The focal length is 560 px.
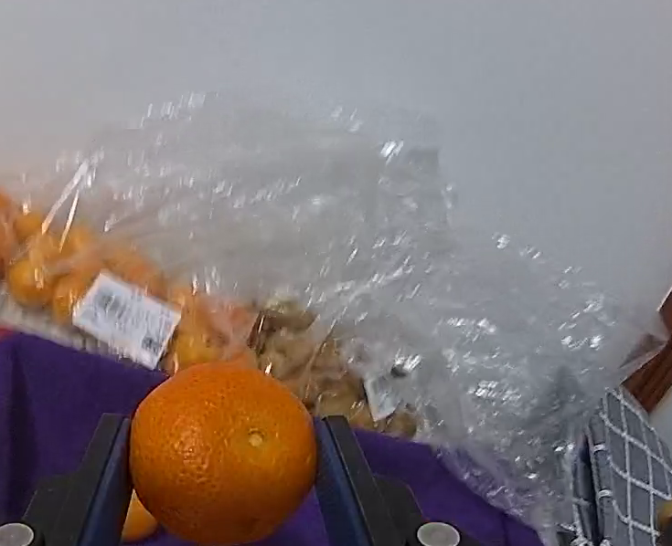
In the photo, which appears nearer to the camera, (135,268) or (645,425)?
(135,268)

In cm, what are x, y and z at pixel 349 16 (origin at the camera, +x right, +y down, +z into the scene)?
(1.6, -18.7, 38.5)

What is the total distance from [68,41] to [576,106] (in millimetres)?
436

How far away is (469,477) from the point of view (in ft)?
1.11

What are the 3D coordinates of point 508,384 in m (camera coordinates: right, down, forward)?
(0.127, 0.078, 0.388)

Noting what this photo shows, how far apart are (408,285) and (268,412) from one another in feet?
0.94

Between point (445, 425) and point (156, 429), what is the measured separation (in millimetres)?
281

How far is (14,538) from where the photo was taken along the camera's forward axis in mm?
66

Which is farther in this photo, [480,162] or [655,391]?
[655,391]

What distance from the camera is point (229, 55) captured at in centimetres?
37.2

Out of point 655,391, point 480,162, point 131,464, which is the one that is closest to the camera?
point 131,464

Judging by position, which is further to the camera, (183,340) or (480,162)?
(480,162)

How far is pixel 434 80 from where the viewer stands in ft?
1.41

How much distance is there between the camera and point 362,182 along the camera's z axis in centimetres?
40.5

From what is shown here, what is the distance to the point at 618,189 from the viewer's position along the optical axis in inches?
21.55

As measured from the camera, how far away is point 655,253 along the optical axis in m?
0.61

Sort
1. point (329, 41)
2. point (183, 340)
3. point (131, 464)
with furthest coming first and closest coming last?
1. point (329, 41)
2. point (183, 340)
3. point (131, 464)

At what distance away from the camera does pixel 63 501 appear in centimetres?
7.9

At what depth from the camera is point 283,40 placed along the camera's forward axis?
0.38 meters

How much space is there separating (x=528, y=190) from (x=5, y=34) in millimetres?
460

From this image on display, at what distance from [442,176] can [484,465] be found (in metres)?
0.24

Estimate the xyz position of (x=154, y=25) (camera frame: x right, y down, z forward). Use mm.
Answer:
(-117, -172, 345)

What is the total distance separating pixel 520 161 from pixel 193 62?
0.30 metres
